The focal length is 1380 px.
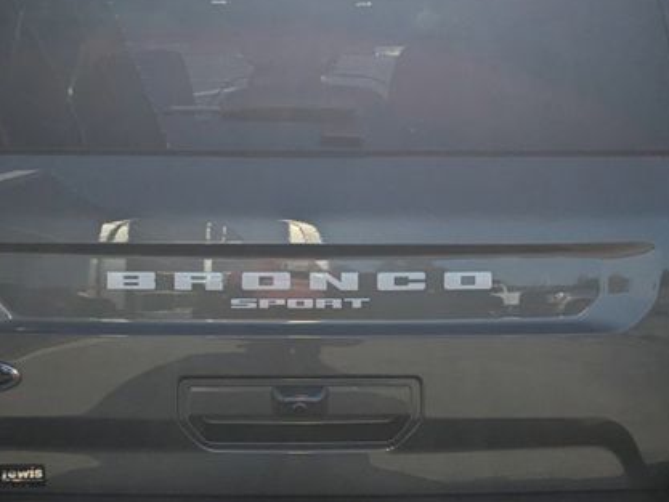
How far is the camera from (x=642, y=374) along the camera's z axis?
2597 millimetres

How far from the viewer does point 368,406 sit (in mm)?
2559

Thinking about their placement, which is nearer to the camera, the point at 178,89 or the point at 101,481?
the point at 101,481

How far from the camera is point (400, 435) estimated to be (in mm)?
2573

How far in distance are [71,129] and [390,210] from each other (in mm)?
675

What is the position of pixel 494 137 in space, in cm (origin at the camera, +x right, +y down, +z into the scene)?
(32, -22, 277)

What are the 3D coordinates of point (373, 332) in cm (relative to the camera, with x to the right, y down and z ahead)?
(7, 15, 254)

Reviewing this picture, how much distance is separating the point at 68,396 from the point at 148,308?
0.73 ft

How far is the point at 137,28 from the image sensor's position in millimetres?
3044

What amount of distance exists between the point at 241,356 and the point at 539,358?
0.55m

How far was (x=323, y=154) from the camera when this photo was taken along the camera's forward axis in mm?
2603

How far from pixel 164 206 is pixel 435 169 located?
508mm

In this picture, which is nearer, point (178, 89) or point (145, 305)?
point (145, 305)

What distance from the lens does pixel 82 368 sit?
2524mm

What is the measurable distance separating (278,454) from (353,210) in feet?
1.55

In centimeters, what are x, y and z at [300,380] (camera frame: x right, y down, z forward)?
(-6, 24, 255)

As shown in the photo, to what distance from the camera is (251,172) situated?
8.40ft

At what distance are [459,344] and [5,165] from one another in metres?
0.90

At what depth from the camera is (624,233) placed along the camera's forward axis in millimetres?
2593

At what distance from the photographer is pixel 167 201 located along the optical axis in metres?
2.53
